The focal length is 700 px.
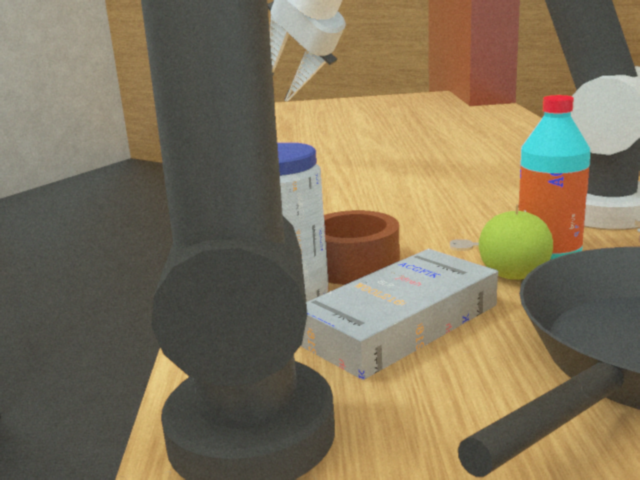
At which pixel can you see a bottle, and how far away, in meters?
(556, 175), 0.714 meters

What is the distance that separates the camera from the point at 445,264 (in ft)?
2.232

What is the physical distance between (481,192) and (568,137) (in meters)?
0.293

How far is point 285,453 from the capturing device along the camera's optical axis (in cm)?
44.6

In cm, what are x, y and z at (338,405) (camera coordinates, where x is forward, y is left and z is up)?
(53.7, -1.4, -12.7)

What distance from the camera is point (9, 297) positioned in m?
2.625

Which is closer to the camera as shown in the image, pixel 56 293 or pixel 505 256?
pixel 505 256

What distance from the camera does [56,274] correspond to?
280.5 cm

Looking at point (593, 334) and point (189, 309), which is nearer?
point (189, 309)

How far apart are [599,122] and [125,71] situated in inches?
154.42

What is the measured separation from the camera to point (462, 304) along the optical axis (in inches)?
24.98

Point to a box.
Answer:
(397, 311)

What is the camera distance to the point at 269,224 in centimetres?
42.4

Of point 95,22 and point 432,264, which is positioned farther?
point 95,22

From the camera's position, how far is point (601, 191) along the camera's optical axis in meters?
0.844

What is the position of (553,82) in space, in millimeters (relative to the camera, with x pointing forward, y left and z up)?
(2826, -946, 638)

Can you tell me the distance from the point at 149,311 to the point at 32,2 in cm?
230.0

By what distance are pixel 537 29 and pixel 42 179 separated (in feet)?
9.285

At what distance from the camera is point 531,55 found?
284.1 cm
